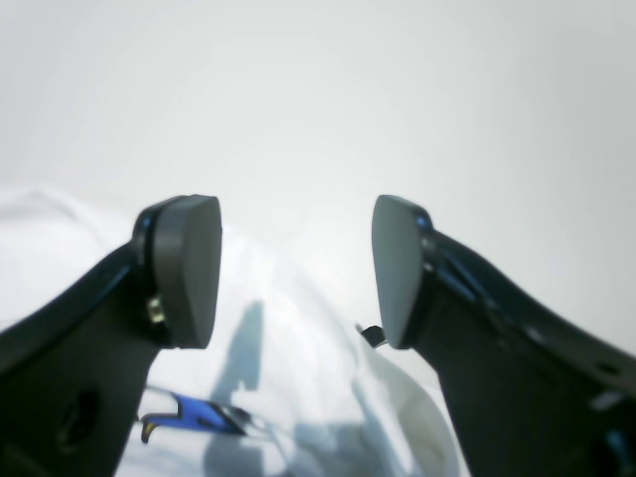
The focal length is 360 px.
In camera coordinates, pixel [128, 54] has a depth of 32.3 cm.
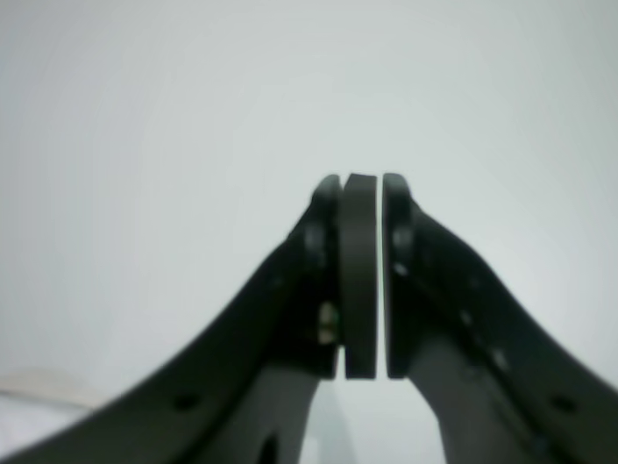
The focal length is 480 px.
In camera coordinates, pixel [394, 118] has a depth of 27.0 cm.
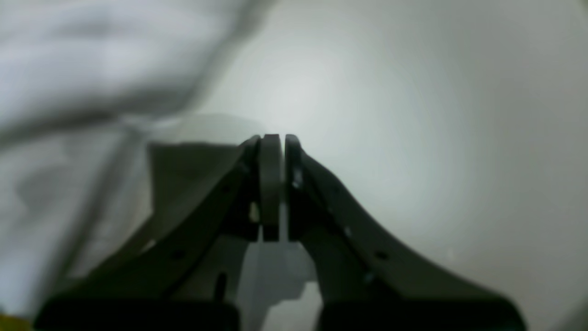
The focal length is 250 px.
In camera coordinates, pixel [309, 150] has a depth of 11.7 cm.
